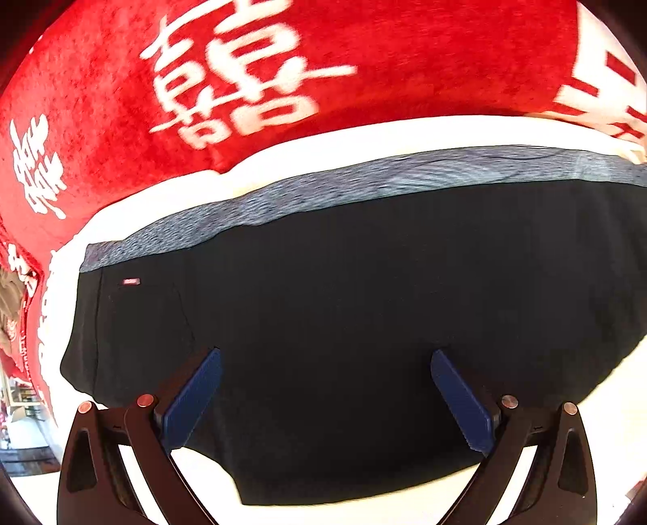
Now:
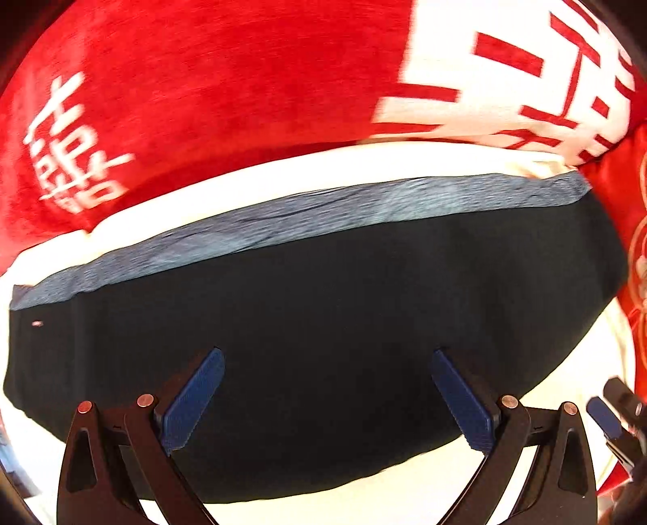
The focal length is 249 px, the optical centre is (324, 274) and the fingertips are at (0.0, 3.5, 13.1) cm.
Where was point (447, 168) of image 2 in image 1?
[595, 146]
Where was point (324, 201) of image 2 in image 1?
[543, 154]
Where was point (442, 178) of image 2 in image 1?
[595, 153]
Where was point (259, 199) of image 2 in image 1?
[488, 143]
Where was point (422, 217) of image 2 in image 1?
[595, 180]
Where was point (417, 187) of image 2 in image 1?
[587, 157]
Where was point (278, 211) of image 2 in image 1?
[515, 155]
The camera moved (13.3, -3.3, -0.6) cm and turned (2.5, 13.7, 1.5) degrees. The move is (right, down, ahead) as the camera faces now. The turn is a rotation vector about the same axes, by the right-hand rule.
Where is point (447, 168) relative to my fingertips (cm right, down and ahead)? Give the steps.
In image 1: (595, 146)
Lens distortion: too large to triangulate
Estimated depth ~ 19.3 cm
Right of the camera ~ 11.2 cm
Down from the camera ~ -9.7 cm
From the fingertips = (right, down, depth) - fingertips = (11.2, -9.7, 19.3) - (0.0, 3.5, 13.1) = (11.2, -13.2, 6.2) cm
Between the fingers? no
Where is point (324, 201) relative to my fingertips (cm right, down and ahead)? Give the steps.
In image 1: (543, 154)
Lens distortion: too large to triangulate
Estimated depth ~ 18.7 cm
Right of the camera ~ 0.0 cm
Down from the camera ~ -5.7 cm
From the fingertips = (right, down, depth) - fingertips = (0.0, -5.7, 18.7) - (0.0, 3.5, 13.1) = (0.0, -9.2, 5.6) cm
Between the fingers? no
